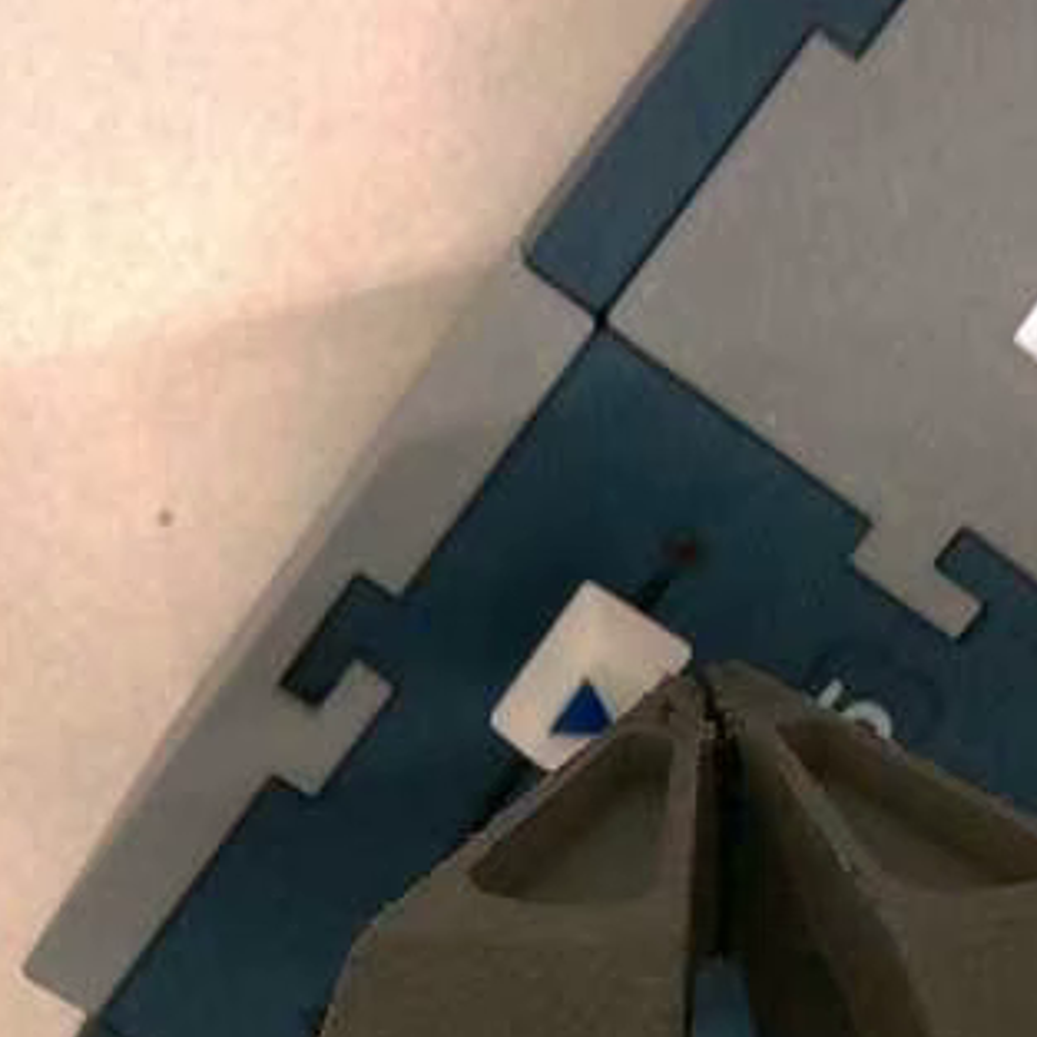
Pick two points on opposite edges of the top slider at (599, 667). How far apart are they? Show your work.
Real size ≈ 2.0 cm
Opposite edges: (531, 759), (640, 614)
Size in pixels = √((640 − 531)² + (759 − 614)²) = 181 px
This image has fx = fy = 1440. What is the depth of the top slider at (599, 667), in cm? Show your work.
Depth = focal length × real size ÷ size in pixels = 1440 × 2.0 ÷ 181 = 15.9 cm
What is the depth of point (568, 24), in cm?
23.0
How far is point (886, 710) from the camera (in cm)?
16.3
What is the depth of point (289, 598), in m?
0.156
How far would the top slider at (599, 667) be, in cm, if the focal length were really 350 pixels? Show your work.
Depth = focal length × real size ÷ size in pixels = 350 × 2.0 ÷ 181 = 3.9 cm
